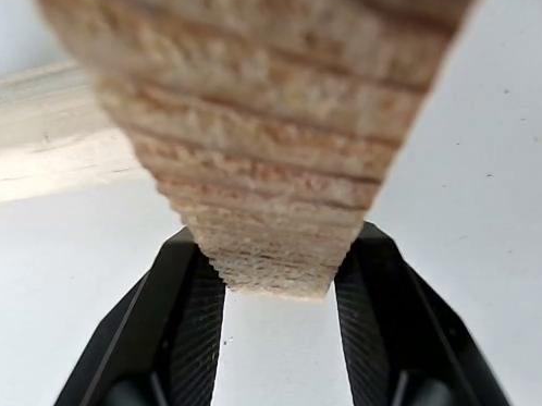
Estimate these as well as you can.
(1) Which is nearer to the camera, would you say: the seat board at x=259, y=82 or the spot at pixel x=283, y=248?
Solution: seat board at x=259, y=82
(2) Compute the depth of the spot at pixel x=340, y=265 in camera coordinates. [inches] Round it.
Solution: 3
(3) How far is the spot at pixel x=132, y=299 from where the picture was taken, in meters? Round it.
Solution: 0.06
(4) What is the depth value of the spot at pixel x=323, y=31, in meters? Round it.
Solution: 0.03
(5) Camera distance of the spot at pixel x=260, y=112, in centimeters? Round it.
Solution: 4
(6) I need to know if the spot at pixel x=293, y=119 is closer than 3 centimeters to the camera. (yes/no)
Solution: No.
